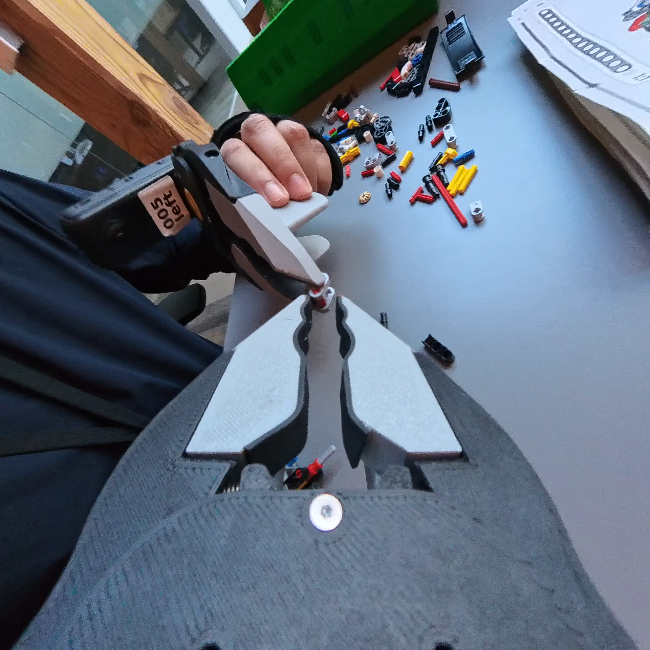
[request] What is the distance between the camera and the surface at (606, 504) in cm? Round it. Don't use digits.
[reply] Twelve centimetres.
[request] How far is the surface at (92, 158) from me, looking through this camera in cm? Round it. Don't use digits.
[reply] Two hundred twenty-one centimetres.
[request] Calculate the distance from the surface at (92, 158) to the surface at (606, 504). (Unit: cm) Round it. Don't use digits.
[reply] Three hundred twenty-two centimetres.
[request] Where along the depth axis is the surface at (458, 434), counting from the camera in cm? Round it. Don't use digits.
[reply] Seven centimetres.
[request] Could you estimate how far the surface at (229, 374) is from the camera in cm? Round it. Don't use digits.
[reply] Nine centimetres.
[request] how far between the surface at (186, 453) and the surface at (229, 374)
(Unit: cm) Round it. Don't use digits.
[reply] Three centimetres.
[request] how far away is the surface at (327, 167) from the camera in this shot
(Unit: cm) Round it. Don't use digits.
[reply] Twenty-one centimetres.
